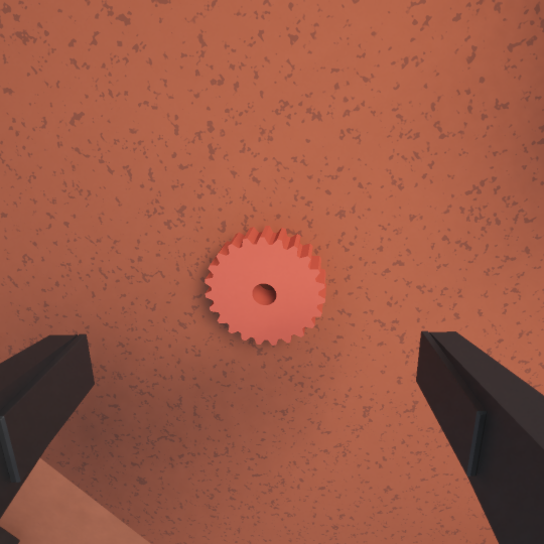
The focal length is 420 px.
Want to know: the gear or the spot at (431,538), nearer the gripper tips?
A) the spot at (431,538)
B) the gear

B

